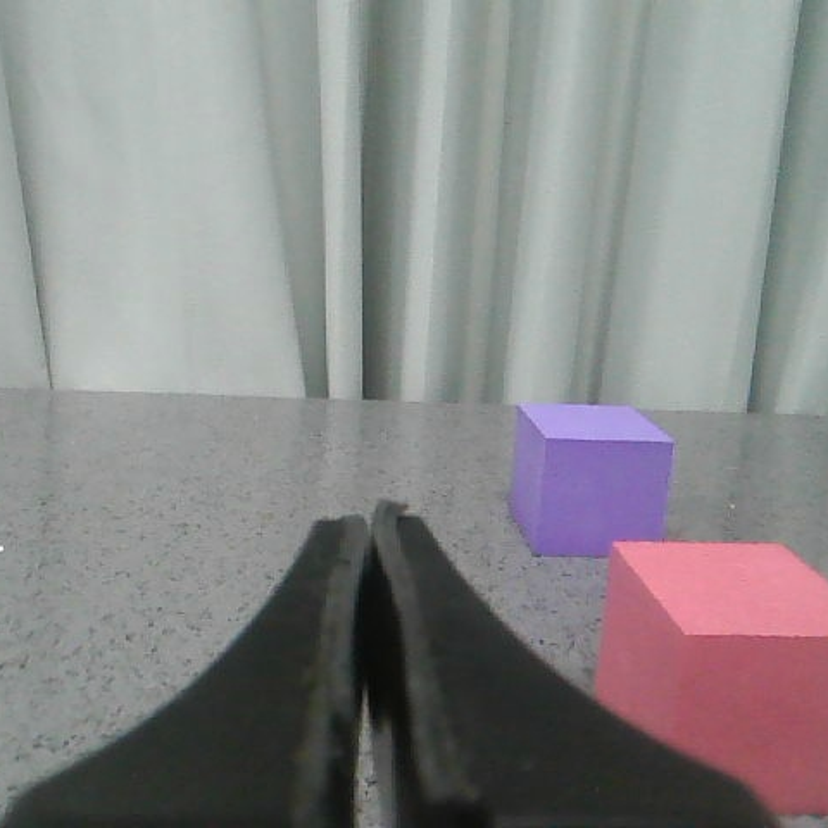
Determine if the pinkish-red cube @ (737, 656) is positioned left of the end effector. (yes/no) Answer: no
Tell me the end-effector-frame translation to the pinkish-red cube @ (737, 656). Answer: right 4.0 inches, down 3.2 inches and forward 3.7 inches
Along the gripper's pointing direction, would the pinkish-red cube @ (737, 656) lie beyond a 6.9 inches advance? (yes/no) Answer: no
